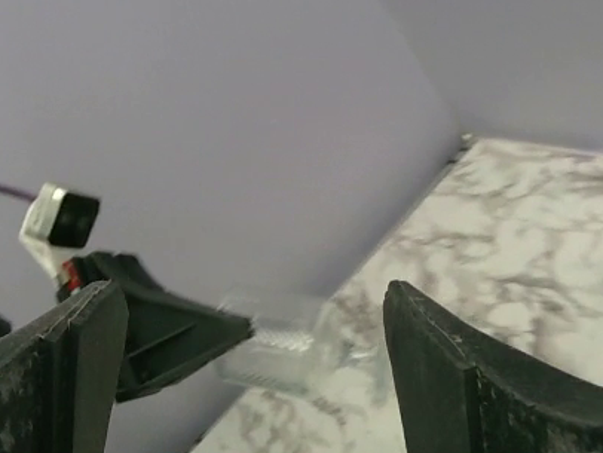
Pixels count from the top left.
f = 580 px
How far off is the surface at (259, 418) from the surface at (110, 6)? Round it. 23 in
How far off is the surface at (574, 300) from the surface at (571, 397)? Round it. 26 in
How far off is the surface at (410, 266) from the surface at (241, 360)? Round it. 19 in
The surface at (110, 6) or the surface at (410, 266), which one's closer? the surface at (110, 6)
